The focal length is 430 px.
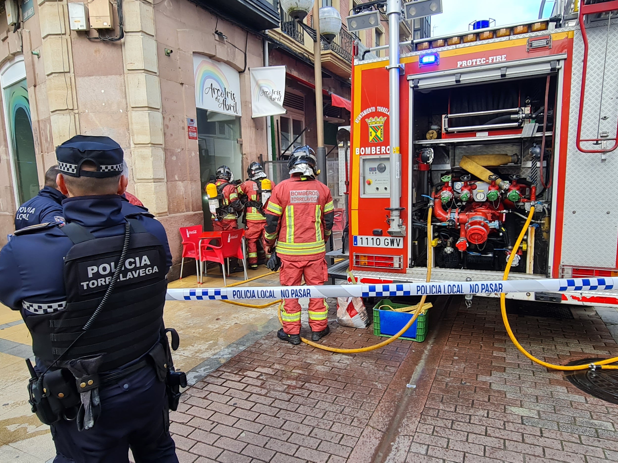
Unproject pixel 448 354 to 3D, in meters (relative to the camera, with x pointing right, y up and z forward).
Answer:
(1.34, -1.18, 4.13)

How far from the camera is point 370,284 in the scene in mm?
3740

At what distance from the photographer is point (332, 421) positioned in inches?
118

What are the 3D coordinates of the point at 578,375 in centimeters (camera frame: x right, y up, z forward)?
(227, -121, 361)

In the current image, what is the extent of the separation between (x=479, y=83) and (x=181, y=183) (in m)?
5.06

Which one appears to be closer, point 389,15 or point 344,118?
point 389,15

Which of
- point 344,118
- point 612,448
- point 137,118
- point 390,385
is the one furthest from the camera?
point 344,118

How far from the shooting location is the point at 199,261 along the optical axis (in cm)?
679

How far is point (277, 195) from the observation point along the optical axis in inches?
181

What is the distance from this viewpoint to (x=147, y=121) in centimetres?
658

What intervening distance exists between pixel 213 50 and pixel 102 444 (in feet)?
25.9

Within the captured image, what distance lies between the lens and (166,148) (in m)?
7.05

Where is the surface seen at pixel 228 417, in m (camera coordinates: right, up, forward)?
(-0.58, -1.35, 3.09)

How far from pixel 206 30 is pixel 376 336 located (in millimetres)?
6581

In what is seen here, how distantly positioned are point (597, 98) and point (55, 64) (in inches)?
275

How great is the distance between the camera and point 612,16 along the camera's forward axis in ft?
11.4

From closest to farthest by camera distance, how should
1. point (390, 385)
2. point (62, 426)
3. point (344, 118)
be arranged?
point (62, 426)
point (390, 385)
point (344, 118)

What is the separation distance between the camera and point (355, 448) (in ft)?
8.83

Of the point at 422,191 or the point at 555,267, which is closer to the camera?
the point at 555,267

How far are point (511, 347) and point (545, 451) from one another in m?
1.76

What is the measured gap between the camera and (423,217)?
5.16 meters

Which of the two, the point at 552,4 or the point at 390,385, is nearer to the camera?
the point at 390,385

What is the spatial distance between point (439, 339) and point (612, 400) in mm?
1590
